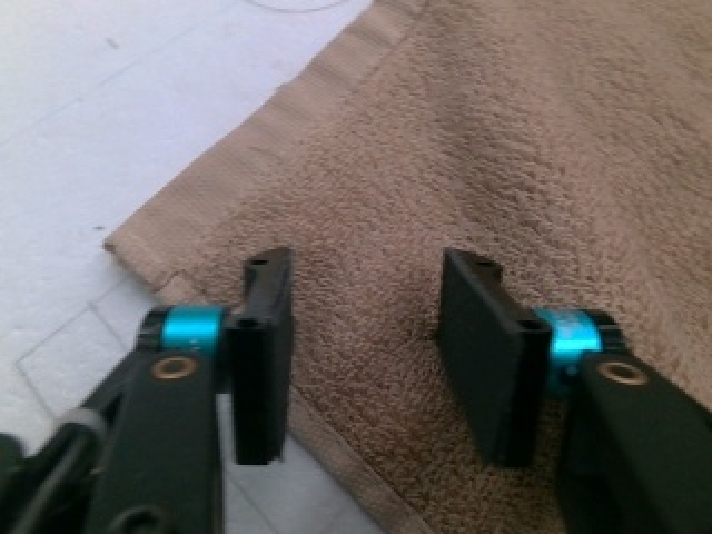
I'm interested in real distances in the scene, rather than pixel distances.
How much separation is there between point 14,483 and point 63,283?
0.069 m

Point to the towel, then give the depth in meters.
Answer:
[570, 143], 0.128 meters

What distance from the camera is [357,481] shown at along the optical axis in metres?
0.088

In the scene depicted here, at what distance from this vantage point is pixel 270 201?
0.107 meters

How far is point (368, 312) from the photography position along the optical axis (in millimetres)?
97

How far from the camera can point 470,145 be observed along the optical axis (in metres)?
0.123

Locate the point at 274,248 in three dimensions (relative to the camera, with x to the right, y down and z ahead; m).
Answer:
(-0.017, -0.004, 0.101)

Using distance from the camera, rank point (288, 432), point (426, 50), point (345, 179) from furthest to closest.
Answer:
point (426, 50) → point (345, 179) → point (288, 432)

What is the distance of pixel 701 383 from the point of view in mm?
98

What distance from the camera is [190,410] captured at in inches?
2.36

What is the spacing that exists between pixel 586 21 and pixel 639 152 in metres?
0.060

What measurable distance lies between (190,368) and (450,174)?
0.079 meters

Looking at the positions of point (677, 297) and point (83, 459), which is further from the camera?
point (677, 297)

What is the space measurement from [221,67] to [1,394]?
0.344ft

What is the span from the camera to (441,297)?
9.6 cm

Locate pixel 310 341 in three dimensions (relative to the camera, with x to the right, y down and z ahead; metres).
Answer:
(-0.009, 0.014, 0.093)

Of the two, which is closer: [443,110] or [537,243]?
[537,243]

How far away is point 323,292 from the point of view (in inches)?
3.84
